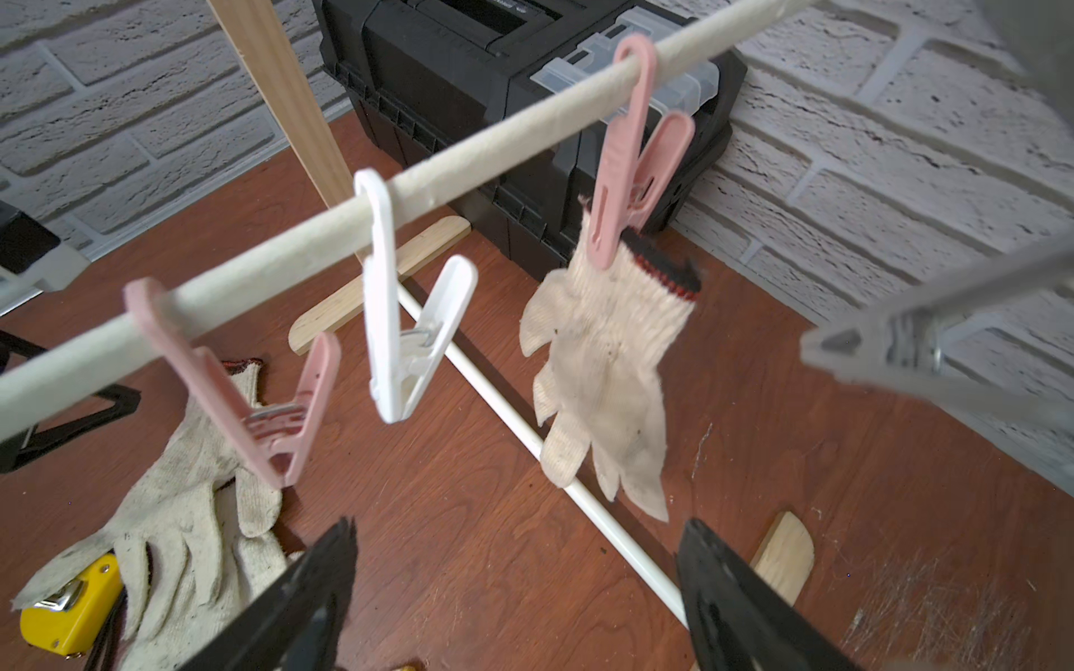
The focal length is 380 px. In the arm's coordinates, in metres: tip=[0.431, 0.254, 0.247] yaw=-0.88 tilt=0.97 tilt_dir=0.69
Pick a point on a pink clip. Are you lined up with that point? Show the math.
Pink clip: pixel (631, 156)
Where the gripper would land if lowered vertically: (521, 549)
Gap right in the image ~ 0.039 m
Gap up in the image ~ 0.114 m
Image right, in the arm's axes = (cos(yaw), sin(yaw)) = (cos(-0.88), sin(-0.88)) = (0.637, -0.771)
Image up, in the arm's axes = (-sin(yaw), cos(yaw)) = (0.771, 0.637)
Move = gap right * image right + gap up * image up = 0.039 * (0.637, -0.771) + 0.114 * (0.771, 0.637) = (0.113, 0.043) m
Target = tip + move = (0.431, 0.254) + (0.113, 0.043) = (0.544, 0.297) m
Length of the move = sqrt(0.113**2 + 0.043**2) = 0.121 m
Lined up (within 0.02 m)? 0.121 >= 0.02, so no
